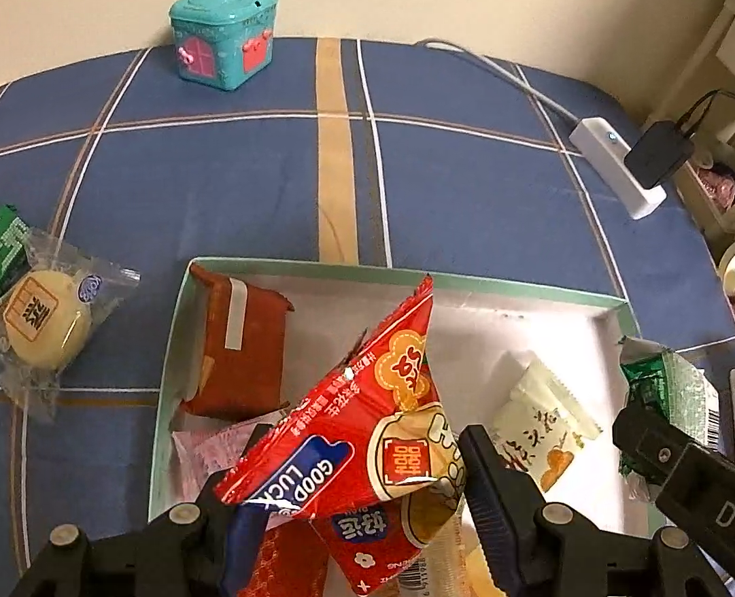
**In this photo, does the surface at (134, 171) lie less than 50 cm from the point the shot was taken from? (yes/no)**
yes

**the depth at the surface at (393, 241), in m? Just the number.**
0.279

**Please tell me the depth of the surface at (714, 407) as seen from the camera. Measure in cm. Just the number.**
13.1

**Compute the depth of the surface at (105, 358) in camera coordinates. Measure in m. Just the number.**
0.208

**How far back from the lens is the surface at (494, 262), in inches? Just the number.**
11.3

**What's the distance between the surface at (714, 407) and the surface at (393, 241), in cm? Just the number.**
21.6

